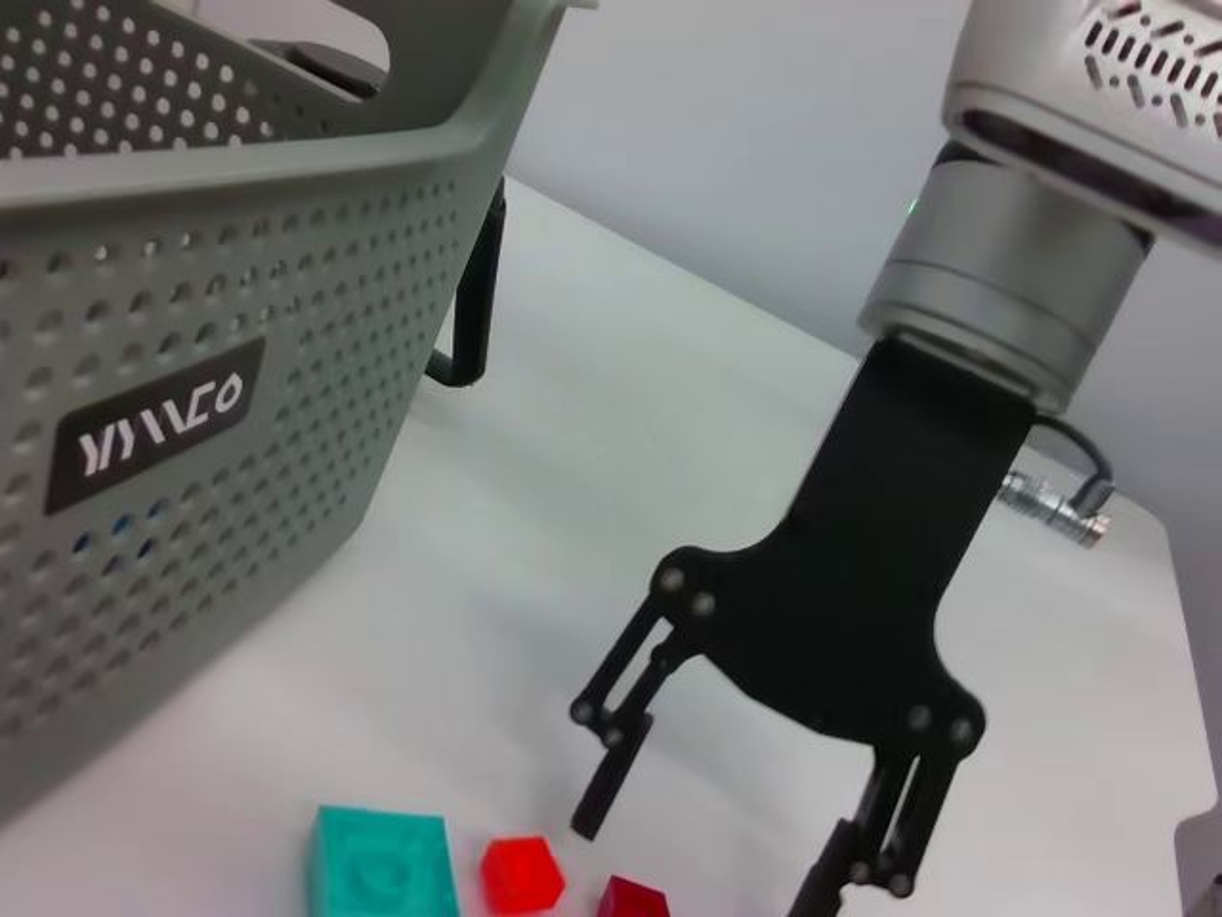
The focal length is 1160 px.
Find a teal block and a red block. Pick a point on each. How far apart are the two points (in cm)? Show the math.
Teal block: at (379, 864), depth ≈ 26.7 cm
Red block: at (524, 879), depth ≈ 28.1 cm
Difference across the image ≈ 3.3 cm
Depth difference = 28.1 - 26.7 = 1.4 cm
Distance = √(difference across the image² + depth difference²) = √(3.3² + 1.4²) = 3.6 cm
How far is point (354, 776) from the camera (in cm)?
30.5
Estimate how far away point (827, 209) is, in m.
0.87
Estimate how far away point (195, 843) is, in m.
0.27
